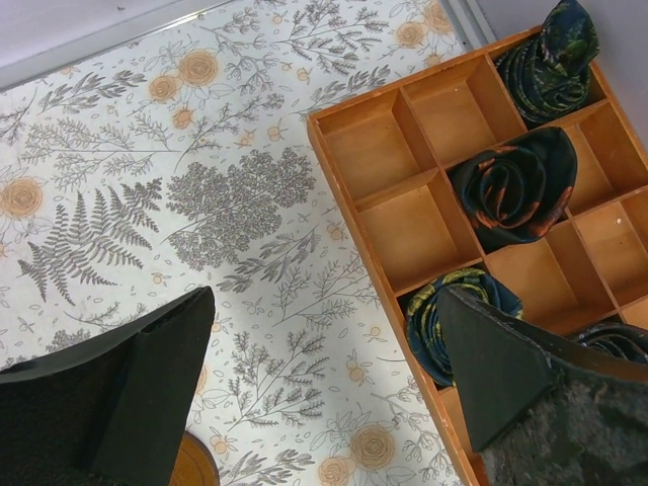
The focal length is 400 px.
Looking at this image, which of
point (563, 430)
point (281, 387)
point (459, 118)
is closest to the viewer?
point (563, 430)

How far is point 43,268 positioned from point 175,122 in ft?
0.62

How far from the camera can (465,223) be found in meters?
0.33

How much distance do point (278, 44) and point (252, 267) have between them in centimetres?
23.1

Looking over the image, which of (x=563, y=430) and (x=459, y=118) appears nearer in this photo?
(x=563, y=430)

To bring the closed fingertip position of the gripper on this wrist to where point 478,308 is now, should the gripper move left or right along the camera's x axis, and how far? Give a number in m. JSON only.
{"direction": "right", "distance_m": 0.045}

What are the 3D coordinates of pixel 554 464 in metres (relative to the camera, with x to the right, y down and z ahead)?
(0.043, 0.041, 0.074)

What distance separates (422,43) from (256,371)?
1.200ft

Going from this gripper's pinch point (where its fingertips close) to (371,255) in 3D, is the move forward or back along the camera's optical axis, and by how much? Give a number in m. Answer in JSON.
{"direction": "forward", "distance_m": 0.177}

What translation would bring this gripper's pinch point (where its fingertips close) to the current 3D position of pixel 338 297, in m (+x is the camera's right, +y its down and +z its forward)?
(0.011, 0.028, 0.222)

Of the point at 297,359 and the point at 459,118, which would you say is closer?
the point at 297,359

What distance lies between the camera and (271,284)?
37.2cm

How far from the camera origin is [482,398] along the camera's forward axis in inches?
4.29

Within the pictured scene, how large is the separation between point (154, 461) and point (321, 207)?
30.0 centimetres

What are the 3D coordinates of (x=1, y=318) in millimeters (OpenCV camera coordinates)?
(-305, 66, 367)

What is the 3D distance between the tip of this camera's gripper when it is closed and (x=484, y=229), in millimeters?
212

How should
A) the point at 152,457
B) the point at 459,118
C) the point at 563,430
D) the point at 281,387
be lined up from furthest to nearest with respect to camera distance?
the point at 459,118
the point at 281,387
the point at 152,457
the point at 563,430

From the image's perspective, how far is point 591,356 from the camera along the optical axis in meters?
0.08

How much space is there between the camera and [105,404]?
79mm

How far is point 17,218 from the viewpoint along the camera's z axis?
0.38 metres

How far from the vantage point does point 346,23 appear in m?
0.41

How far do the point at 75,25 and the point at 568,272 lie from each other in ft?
1.76

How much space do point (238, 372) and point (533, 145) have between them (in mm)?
324

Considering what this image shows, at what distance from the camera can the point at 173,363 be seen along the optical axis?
0.11 m

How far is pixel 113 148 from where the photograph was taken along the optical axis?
15.33 inches

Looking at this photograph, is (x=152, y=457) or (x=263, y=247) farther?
(x=263, y=247)

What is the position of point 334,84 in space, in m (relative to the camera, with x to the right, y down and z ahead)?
(0.007, -0.165, 0.400)
